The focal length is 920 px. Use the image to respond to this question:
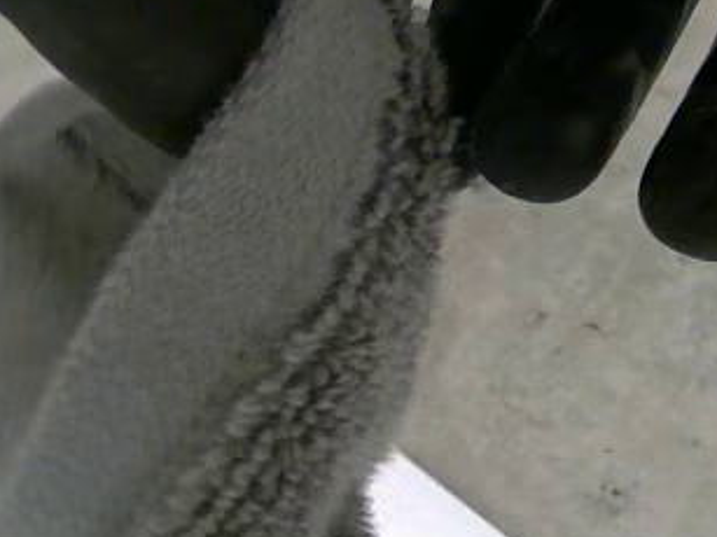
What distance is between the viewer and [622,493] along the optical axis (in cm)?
63.5

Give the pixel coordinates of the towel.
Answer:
(223,484)

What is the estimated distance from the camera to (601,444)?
64.1 centimetres

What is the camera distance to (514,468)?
673 millimetres

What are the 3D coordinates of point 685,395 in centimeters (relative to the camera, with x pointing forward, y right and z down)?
(61.3, 22.2, 8.7)

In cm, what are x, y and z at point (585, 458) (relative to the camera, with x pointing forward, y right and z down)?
(64.7, 16.2, 13.5)

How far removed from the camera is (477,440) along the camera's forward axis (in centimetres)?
68.7

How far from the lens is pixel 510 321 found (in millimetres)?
673

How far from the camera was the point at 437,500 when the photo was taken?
674mm

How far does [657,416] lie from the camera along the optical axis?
62.2cm

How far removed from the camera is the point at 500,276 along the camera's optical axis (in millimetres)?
675
